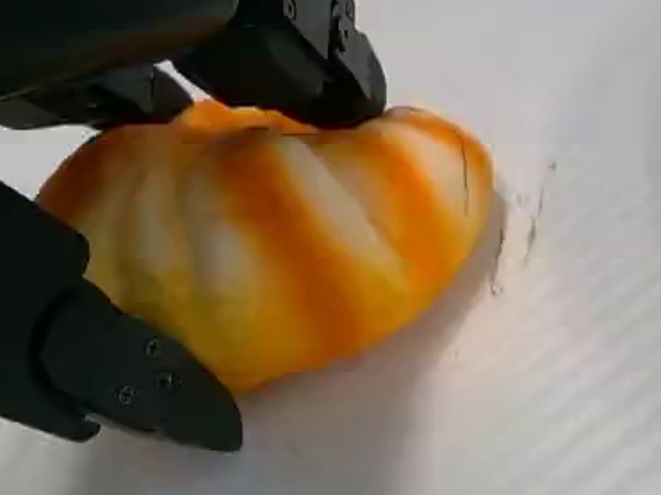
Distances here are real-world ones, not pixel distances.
<question>how far between pixel [350, 428] and pixel [426, 148]
Reply in plain English.</question>
<answer>Around 2.2 inches.</answer>
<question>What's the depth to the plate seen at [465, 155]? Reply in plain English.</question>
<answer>I don't see a plate.</answer>
<question>what depth is the orange-and-white striped bread seen at [275, 227] at
Reply in plain English.</question>
<answer>Roughly 5.0 inches.</answer>
